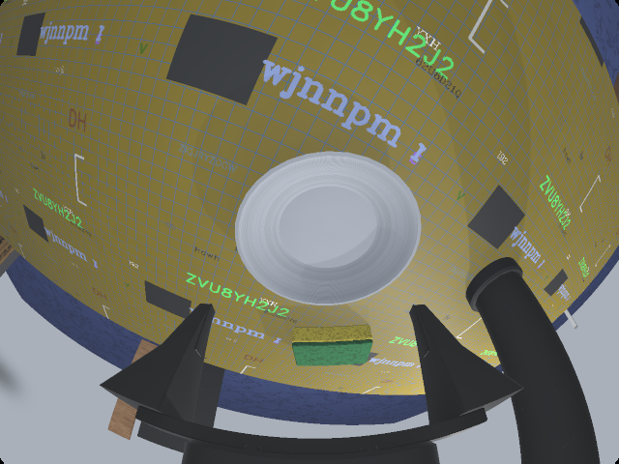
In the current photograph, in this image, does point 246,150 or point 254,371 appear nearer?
point 246,150

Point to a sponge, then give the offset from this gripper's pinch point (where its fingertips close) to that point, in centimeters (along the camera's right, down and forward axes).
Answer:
[332, 345], offset (2.7, 10.4, 16.5)

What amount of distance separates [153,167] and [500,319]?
38.7 centimetres

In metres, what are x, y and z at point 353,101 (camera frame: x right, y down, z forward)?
(0.031, -0.092, 0.150)

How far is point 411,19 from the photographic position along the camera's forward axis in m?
0.11

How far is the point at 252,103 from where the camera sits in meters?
0.15

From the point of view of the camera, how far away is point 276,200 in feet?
0.61

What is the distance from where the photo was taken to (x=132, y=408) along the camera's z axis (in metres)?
1.29

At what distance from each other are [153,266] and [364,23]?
32.1cm

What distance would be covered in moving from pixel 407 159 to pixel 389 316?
0.21m

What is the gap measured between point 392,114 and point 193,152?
6.20 inches

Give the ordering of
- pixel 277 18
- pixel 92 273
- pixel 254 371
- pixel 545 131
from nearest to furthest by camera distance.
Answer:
pixel 277 18 → pixel 545 131 → pixel 92 273 → pixel 254 371

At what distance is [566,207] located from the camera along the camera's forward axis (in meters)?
0.19

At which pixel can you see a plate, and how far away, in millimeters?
(328, 228), 207 millimeters

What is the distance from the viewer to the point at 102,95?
0.13 metres

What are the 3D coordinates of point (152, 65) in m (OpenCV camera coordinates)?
(-0.124, -0.131, 0.126)

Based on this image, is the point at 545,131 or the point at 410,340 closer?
the point at 545,131

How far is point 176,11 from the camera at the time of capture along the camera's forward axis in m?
0.10

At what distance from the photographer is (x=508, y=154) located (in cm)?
16.1
